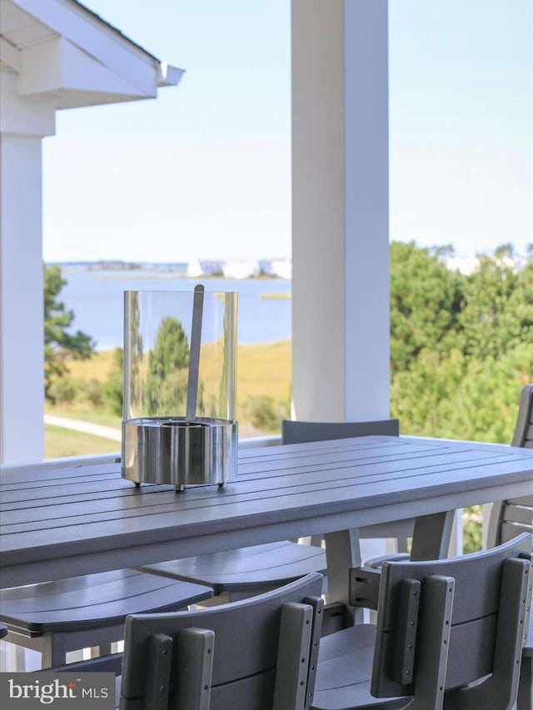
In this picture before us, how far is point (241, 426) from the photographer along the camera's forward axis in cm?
2728

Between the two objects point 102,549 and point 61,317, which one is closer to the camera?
point 102,549

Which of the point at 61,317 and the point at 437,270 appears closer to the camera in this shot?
the point at 437,270

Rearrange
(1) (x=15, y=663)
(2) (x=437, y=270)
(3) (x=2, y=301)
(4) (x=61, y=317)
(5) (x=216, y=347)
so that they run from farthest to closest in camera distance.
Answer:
1. (4) (x=61, y=317)
2. (2) (x=437, y=270)
3. (3) (x=2, y=301)
4. (1) (x=15, y=663)
5. (5) (x=216, y=347)

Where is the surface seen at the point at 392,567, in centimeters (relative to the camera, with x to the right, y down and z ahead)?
(20, 33, 263)

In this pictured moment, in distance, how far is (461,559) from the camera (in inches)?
109

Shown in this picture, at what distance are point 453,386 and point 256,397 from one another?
24.0 ft

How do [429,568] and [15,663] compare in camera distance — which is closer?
[429,568]

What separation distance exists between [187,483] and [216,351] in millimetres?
336

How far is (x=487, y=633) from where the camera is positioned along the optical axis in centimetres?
293

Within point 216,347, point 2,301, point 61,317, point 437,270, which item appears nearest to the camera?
point 216,347

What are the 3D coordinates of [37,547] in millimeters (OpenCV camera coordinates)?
(-365, 306, 2662)

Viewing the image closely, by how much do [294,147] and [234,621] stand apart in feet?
15.2

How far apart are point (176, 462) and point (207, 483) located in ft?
0.30

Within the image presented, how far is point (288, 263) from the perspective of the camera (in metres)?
29.3

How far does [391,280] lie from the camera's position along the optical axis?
20546 millimetres

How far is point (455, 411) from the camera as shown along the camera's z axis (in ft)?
66.0

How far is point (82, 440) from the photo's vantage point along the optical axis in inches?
1078

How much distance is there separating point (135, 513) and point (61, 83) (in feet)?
15.5

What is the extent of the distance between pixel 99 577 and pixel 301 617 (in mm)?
2231

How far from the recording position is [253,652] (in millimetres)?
2351

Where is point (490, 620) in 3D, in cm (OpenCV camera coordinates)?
(39, 47, 293)

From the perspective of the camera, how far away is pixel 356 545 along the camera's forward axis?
174 inches
